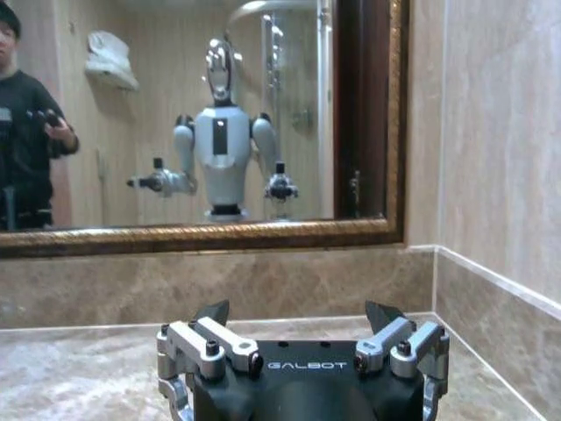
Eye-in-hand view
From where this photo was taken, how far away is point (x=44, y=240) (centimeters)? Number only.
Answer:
66.7
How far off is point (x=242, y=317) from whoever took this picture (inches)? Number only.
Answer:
26.5
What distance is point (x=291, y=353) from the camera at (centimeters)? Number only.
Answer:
13.6
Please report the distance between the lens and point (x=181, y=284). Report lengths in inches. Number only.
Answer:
26.5
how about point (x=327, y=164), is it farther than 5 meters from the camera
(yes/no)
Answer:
no
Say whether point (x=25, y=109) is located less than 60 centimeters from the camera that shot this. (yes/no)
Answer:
no
